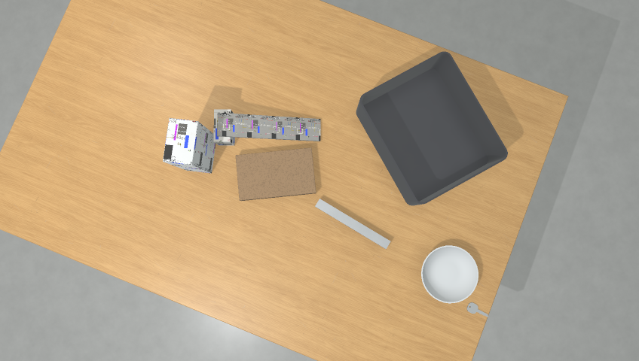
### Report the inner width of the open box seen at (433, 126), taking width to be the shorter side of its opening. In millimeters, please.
235

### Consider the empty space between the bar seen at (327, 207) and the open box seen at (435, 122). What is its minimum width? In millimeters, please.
104

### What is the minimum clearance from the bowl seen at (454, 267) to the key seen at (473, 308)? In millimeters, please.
35

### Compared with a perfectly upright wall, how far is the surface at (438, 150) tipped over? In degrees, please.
90

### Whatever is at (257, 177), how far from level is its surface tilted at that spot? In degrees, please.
0

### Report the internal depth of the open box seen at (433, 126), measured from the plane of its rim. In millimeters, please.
115

